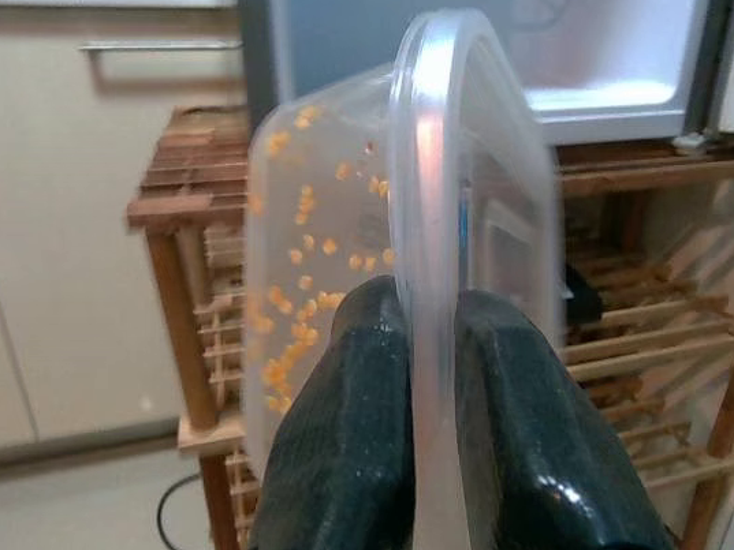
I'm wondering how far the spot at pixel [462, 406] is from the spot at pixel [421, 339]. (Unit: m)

0.018 m.

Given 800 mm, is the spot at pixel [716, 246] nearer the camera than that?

Yes.

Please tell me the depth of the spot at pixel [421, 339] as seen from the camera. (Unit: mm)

92 mm.

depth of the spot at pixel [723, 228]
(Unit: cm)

60.5 cm.

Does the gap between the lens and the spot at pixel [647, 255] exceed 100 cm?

No.

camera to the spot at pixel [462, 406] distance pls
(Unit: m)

0.076 m.

